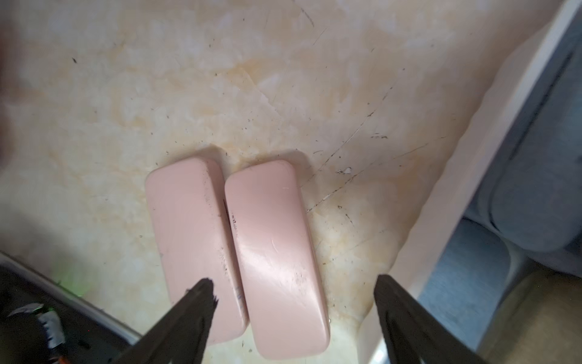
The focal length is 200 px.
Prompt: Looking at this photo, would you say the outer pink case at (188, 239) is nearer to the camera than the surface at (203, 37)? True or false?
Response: True

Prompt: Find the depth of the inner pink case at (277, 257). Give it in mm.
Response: 184 mm

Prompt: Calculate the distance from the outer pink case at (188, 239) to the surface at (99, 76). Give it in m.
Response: 0.218 m

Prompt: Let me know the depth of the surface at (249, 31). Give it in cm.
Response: 22.6 cm

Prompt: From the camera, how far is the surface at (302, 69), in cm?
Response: 21.8 cm

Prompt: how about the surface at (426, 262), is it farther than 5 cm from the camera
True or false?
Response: True

